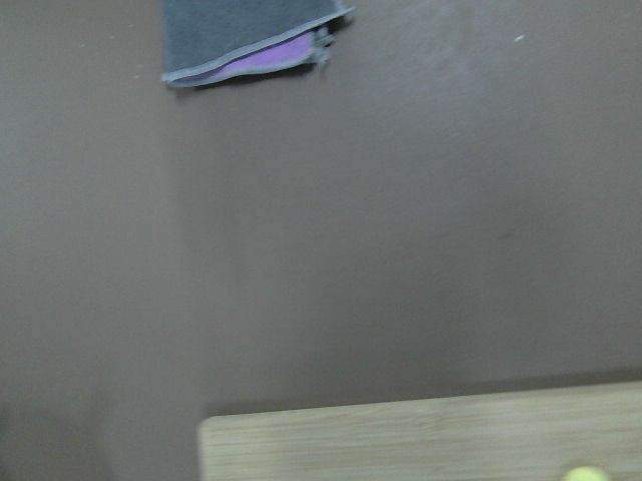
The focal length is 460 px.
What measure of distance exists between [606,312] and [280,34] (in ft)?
0.89

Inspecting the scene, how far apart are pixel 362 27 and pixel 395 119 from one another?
69 mm

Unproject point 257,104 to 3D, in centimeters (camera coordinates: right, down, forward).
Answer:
(-4.6, -9.5, 32.7)

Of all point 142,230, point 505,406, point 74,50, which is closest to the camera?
point 505,406

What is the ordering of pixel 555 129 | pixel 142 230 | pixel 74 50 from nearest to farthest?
pixel 555 129 < pixel 142 230 < pixel 74 50

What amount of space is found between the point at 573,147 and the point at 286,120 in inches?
7.23

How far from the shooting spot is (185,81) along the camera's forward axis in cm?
33.6

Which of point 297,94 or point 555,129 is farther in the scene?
point 297,94

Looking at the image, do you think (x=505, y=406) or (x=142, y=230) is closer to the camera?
(x=505, y=406)

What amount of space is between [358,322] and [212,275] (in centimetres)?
10.7

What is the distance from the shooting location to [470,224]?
290 mm

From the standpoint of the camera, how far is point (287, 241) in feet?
1.03

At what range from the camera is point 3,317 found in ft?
1.17

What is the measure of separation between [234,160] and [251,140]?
0.061 feet

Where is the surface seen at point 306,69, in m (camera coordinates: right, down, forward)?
(-0.011, -0.118, 0.322)

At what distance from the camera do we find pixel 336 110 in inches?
12.38

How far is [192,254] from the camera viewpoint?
328 mm

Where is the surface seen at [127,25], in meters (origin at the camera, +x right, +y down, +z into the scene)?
(-0.149, -0.164, 0.355)

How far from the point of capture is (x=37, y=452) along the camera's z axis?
0.34 m

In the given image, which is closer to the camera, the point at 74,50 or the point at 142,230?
the point at 142,230

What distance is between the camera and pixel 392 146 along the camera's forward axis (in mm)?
304

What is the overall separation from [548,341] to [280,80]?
24.2 centimetres

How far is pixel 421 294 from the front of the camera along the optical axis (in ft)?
0.96
